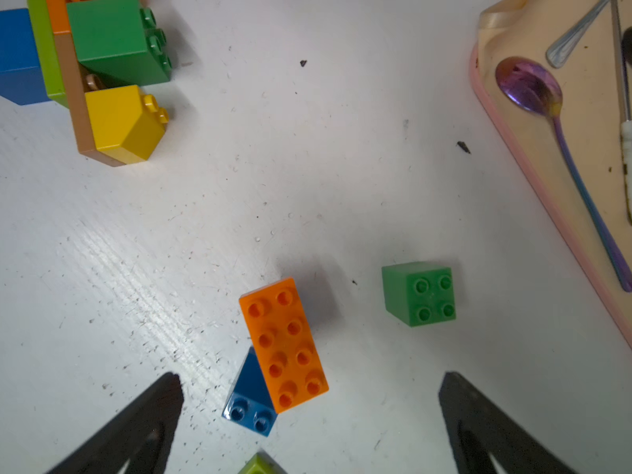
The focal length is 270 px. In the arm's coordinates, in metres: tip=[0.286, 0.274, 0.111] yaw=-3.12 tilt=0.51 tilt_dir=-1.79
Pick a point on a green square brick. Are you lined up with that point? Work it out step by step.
Green square brick: pixel (419, 293)
Where the gripper would land: (297, 336)
Error right in the picture ≈ 0.076 m
Error up in the picture ≈ 0.019 m
Picture right, in the arm's axes = (cos(yaw), sin(yaw)) = (cos(-3.12), sin(-3.12)) = (-1.000, -0.022)
Picture up, in the arm's axes = (-sin(yaw), cos(yaw)) = (0.022, -1.000)
Move = error right × picture right + error up × picture up = 0.076 × (-1.000, -0.022) + 0.019 × (0.022, -1.000) = (-0.076, -0.021) m
New position = tip + move = (0.286, 0.274) + (-0.076, -0.021) = (0.210, 0.253) m
Length of the move = √((-0.076)² + (-0.021)²) = 0.079 m
Lined up (within 0.02 m)? 0.079 ≥ 0.02, so no
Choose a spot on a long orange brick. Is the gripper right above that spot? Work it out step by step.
Long orange brick: pixel (283, 345)
Where the gripper would land: (297, 336)
Error right in the picture ≈ -0.006 m
Error up in the picture ≈ -0.005 m
Picture right, in the arm's axes = (cos(yaw), sin(yaw)) = (cos(-3.12), sin(-3.12)) = (-1.000, -0.022)
Picture up, in the arm's axes = (-sin(yaw), cos(yaw)) = (0.022, -1.000)
Move = error right × picture right + error up × picture up = -0.006 × (-1.000, -0.022) + (-0.005) × (0.022, -1.000) = (0.006, 0.005) m
New position = tip + move = (0.286, 0.274) + (0.006, 0.005) = (0.292, 0.279) m
Length of the move = √(0.006² + 0.005²) = 0.008 m
Lined up (within 0.02 m)? 0.008 < 0.02, so yes
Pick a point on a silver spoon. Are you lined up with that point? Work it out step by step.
Silver spoon: pixel (573, 38)
Where the gripper would land: (297, 336)
Error right in the picture ≈ 0.231 m
Error up in the picture ≈ 0.207 m
Picture right, in the arm's axes = (cos(yaw), sin(yaw)) = (cos(-3.12), sin(-3.12)) = (-1.000, -0.022)
Picture up, in the arm's axes = (-sin(yaw), cos(yaw)) = (0.022, -1.000)
Move = error right × picture right + error up × picture up = 0.231 × (-1.000, -0.022) + 0.207 × (0.022, -1.000) = (-0.226, -0.212) m
New position = tip + move = (0.286, 0.274) + (-0.226, -0.212) = (0.060, 0.062) m
Length of the move = √((-0.226)² + (-0.212)²) = 0.310 m
Lined up (within 0.02 m)? 0.310 ≥ 0.02, so no
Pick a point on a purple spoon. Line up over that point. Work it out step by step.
Purple spoon: pixel (527, 88)
Where the gripper would land: (297, 336)
Error right in the picture ≈ 0.181 m
Error up in the picture ≈ 0.161 m
Picture right, in the arm's axes = (cos(yaw), sin(yaw)) = (cos(-3.12), sin(-3.12)) = (-1.000, -0.022)
Picture up, in the arm's axes = (-sin(yaw), cos(yaw)) = (0.022, -1.000)
Move = error right × picture right + error up × picture up = 0.181 × (-1.000, -0.022) + 0.161 × (0.022, -1.000) = (-0.177, -0.165) m
New position = tip + move = (0.286, 0.274) + (-0.177, -0.165) = (0.109, 0.109) m
Length of the move = √((-0.177)² + (-0.165)²) = 0.242 m
Lined up before the move (within 0.02 m)? 0.242 ≥ 0.02, so no
